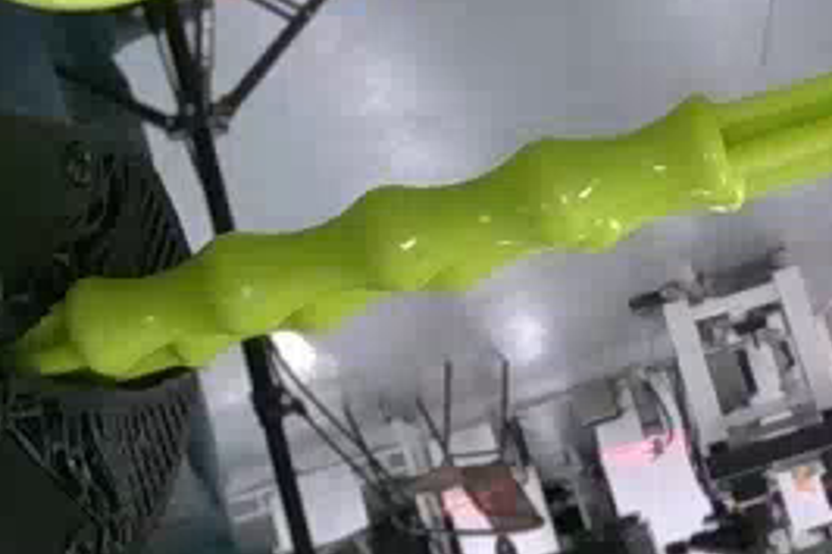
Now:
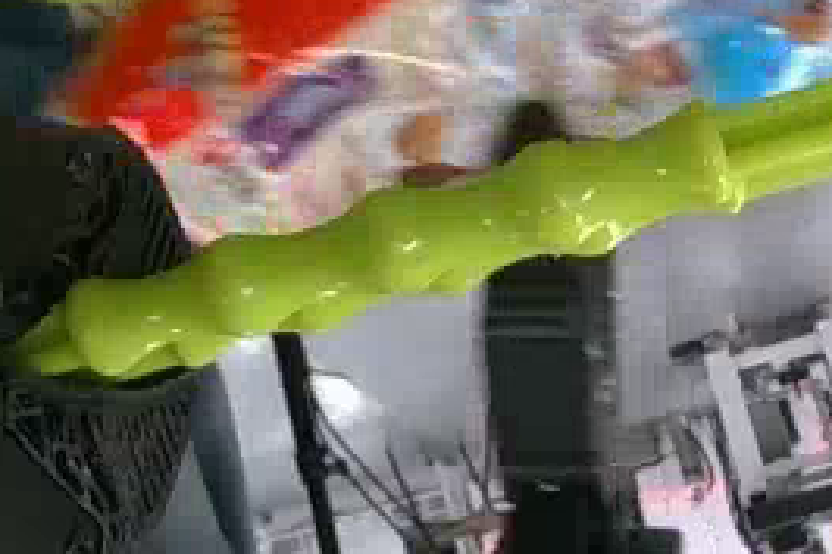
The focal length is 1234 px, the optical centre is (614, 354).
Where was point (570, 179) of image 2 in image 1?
moved
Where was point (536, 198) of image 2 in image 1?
moved
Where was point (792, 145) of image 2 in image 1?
moved
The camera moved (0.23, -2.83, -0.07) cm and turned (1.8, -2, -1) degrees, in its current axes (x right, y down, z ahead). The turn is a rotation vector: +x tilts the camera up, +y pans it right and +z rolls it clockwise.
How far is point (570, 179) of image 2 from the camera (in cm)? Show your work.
Match in image 1: it moved, so can't triangulate
Depth by eye ~ 16.2 cm
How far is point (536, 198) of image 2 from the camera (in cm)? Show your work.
Match in image 1: it moved, so can't triangulate
Depth by eye ~ 16.2 cm
